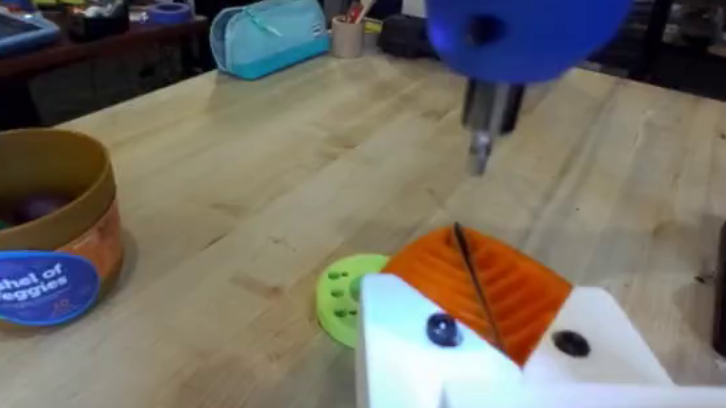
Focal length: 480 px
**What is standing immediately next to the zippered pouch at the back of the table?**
A small cup holding slender items

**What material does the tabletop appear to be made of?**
The tabletop appears to be made of wood.

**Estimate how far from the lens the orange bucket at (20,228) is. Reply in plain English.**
The image puts the orange bucket at (20,228) at a depth of 283 millimeters.

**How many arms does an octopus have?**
An octopus has eight arms.

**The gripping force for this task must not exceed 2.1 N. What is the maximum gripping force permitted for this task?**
The maximum permitted gripping force is 2.1 N.

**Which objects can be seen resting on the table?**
A labelled tub, a lime-green disc, a light-blue pouch and a small cup

